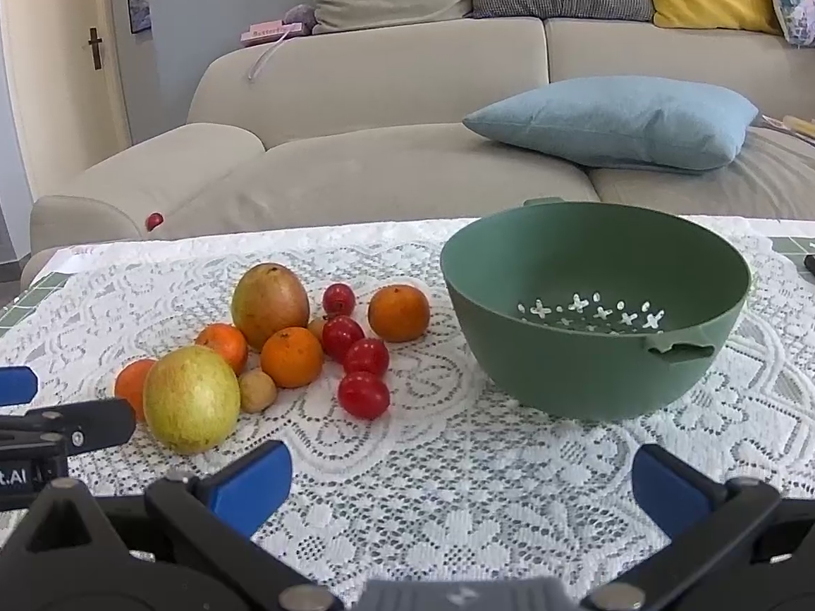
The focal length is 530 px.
In a smallest-to-largest lineup, would putting the cherry tomato @ (362,395) after the green colander @ (589,309) be a mistake?
yes
In a horizontally flipped copy of this photo, which side would the green colander @ (589,309) be on compared with the cherry tomato @ (362,395), right or left?
left
Would shifting the green colander @ (589,309) to the left, in the camera's view, reduce its clearance from the cherry tomato @ (362,395)?
yes
